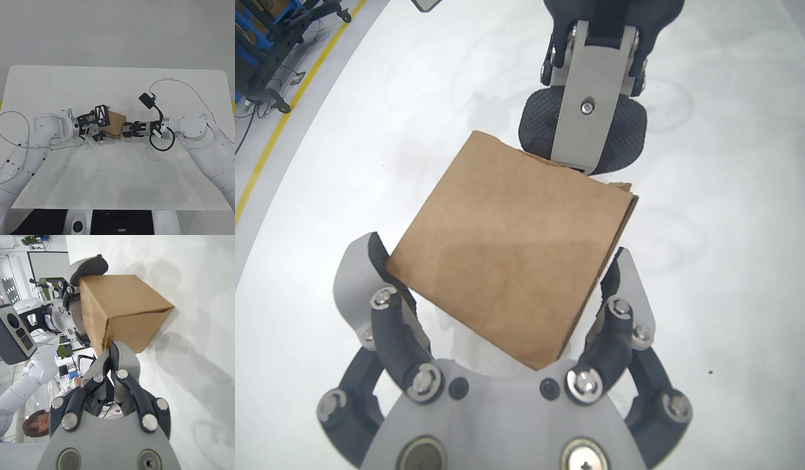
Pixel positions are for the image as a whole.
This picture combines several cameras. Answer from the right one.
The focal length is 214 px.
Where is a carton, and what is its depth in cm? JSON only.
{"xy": [511, 262], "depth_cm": 8.2}
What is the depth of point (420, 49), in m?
0.26
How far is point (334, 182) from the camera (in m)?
0.21
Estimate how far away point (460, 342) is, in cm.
15.2
